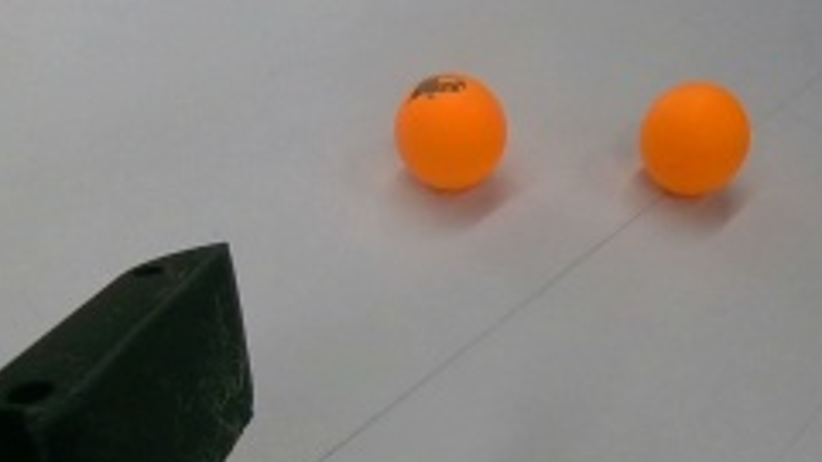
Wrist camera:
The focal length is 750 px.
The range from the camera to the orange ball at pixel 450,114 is 24.7 cm.
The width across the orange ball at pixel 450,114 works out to 3.6 cm.
